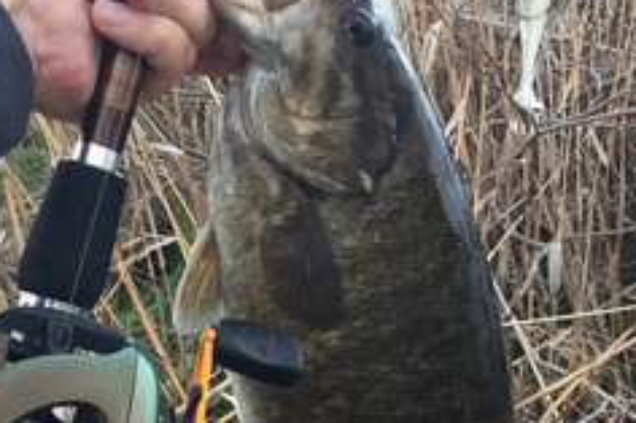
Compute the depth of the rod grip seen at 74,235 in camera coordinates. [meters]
About 0.480 meters from the camera.
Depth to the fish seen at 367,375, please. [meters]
The camera is 0.517 meters from the fish seen at 367,375.
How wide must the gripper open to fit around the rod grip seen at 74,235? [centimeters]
Close to 2.5 centimeters.
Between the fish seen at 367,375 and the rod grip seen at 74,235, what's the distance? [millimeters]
It comes to 112 millimeters.
